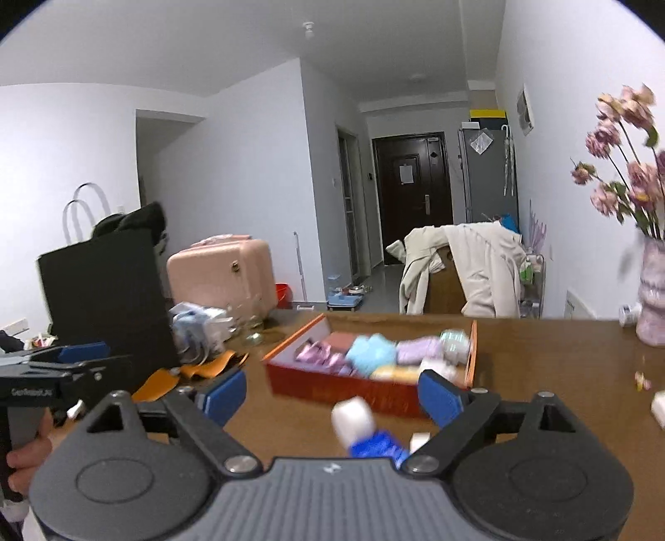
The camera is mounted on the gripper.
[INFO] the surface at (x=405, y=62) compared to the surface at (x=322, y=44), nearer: The surface at (x=322, y=44)
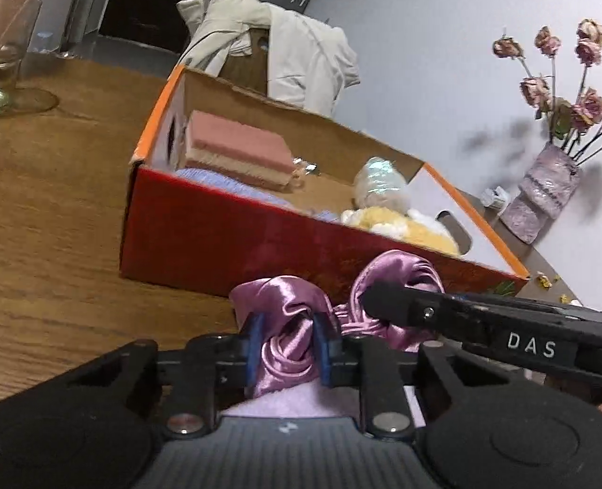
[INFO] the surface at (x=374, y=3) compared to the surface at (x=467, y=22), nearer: The surface at (x=467, y=22)
